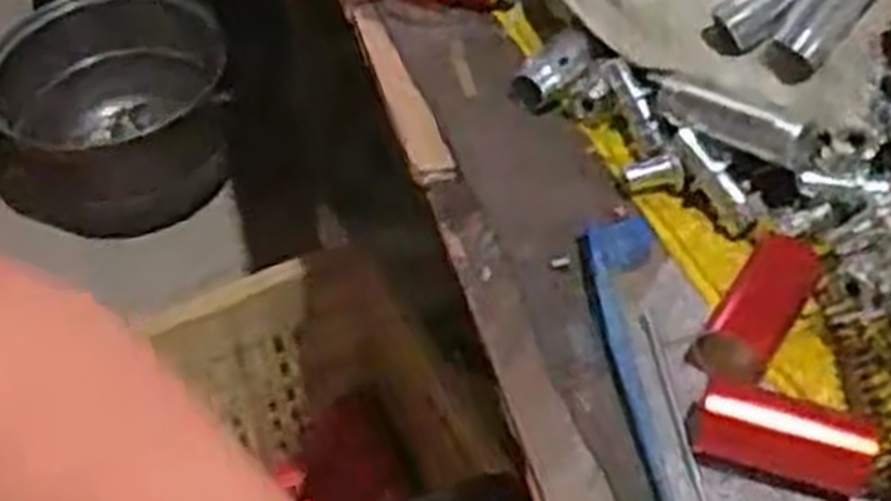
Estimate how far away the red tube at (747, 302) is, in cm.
48.0
